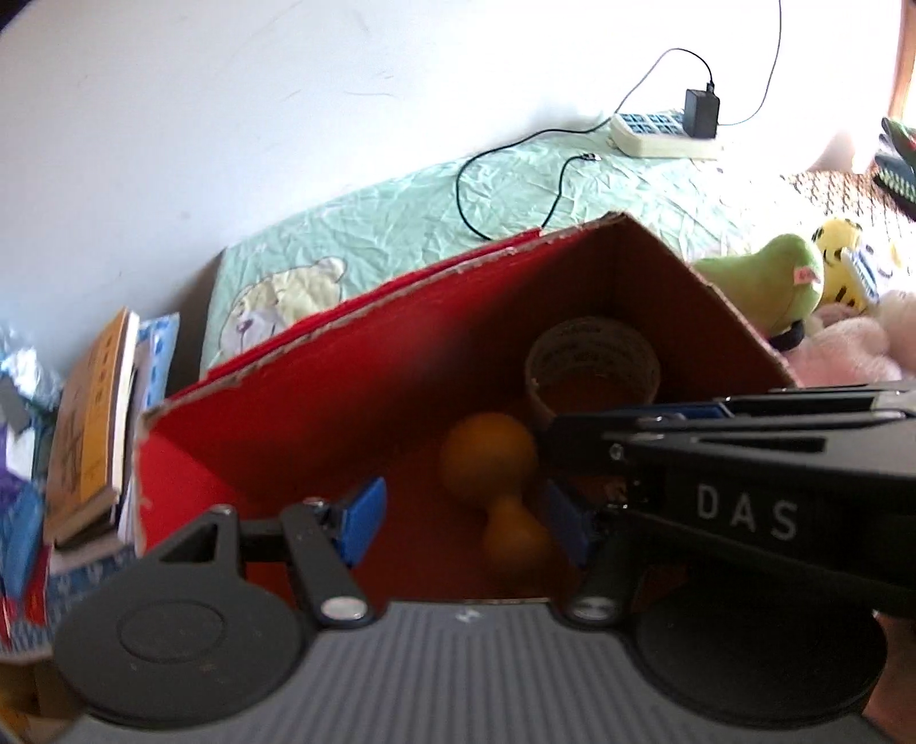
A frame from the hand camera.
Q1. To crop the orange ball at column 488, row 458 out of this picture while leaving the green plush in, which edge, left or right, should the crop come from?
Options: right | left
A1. left

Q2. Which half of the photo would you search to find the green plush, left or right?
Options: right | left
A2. right

